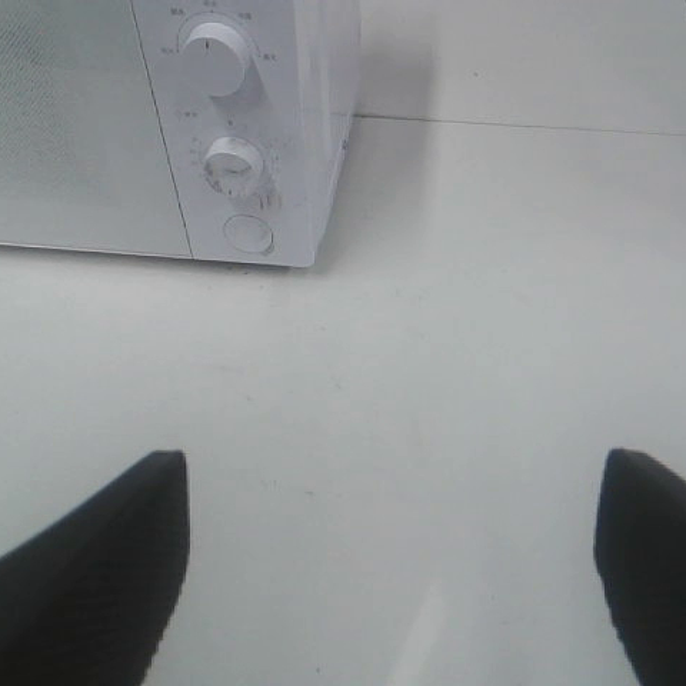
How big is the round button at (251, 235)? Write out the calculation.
Real size ≈ 3.4 cm
Edge pixels: (226, 235), (272, 235)
Apparent size = 272 − 226 = 46 px
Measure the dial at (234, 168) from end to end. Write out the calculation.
Real size ≈ 3.8 cm
Edge pixels: (234, 137), (234, 196)
Apparent size = 196 − 137 = 59 px
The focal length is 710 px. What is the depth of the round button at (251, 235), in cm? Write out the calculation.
Depth = focal length × real size / apparent size = 710 × 3.4 / 46 = 52.5 cm
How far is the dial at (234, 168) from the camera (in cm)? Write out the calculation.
Depth = focal length × real size / apparent size = 710 × 3.8 / 59 = 45.7 cm
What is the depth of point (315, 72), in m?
0.472
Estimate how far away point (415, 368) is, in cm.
49.6
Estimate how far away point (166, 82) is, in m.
0.437
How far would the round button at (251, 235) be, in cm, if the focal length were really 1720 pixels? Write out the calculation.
Depth = focal length × real size / apparent size = 1720 × 3.4 / 46 = 127.1 cm
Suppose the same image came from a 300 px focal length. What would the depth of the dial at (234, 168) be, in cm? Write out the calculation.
Depth = focal length × real size / apparent size = 300 × 3.8 / 59 = 19.3 cm
